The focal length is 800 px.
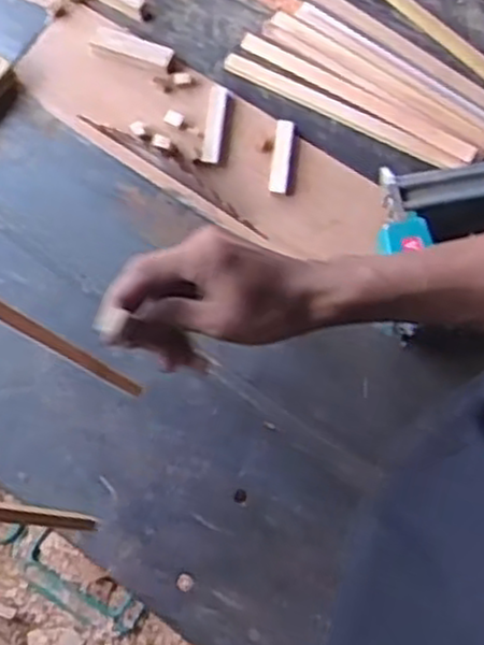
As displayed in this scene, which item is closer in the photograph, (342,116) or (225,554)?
(225,554)

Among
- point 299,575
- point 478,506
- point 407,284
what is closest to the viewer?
point 478,506

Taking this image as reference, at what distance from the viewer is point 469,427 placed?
49.6 cm

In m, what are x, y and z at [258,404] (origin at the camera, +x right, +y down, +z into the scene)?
(0.016, 0.078, 0.764)

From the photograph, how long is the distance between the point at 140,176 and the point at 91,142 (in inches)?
2.65

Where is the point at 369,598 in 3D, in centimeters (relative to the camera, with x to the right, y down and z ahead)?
(8.1, 17.4, 51.8)

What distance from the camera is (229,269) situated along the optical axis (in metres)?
0.467

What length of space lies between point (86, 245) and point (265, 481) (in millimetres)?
297

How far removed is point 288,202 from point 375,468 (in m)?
0.276

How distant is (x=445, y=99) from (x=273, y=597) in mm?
521

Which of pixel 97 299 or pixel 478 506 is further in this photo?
pixel 97 299

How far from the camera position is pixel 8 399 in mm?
778

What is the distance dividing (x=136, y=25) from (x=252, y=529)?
555 millimetres

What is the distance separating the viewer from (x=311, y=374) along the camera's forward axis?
2.541ft

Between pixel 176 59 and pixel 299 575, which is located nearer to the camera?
pixel 299 575

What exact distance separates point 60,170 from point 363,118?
0.324 metres

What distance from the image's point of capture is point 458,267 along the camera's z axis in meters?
0.481

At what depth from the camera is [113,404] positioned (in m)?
0.766

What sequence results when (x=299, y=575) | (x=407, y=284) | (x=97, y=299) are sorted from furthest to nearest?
(x=97, y=299) → (x=299, y=575) → (x=407, y=284)

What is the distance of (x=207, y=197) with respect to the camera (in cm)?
80.6

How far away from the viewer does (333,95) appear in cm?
83.3

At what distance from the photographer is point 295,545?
73.0cm

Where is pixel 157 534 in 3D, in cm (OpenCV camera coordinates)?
(-7.6, 19.1, 73.6)
